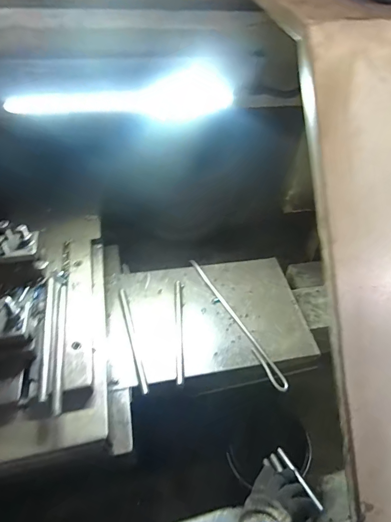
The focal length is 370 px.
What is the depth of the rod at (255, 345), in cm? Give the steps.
Endpoints: (189, 261), (286, 391)
Actual size ≈ 35.5 cm
Apparent size = √((286 - 189)² + (391 - 261)²) = 162 px
Distance = focal length · actual size / apparent size = 370 · 35.5 / 162 = 81.1 cm
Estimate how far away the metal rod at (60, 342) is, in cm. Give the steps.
Endpoints: (62, 284), (56, 416)
Actual size ≈ 22.5 cm
Apparent size = √((62 - 56)² + (416 - 284)²) = 132 px
Distance = focal length · actual size / apparent size = 370 · 22.5 / 132 = 63.1 cm
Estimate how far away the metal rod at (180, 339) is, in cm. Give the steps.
Endpoints: (178, 281), (180, 385)
Actual size ≈ 21.6 cm
Apparent size = √((180 - 178)² + (385 - 281)²) = 104 px
Distance = focal length · actual size / apparent size = 370 · 21.6 / 104 = 76.8 cm
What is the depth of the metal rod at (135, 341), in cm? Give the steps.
Endpoints: (121, 288), (145, 395)
Actual size ≈ 22.0 cm
Apparent size = √((145 - 121)² + (395 - 288)²) = 110 px
Distance = focal length · actual size / apparent size = 370 · 22.0 / 110 = 74.0 cm
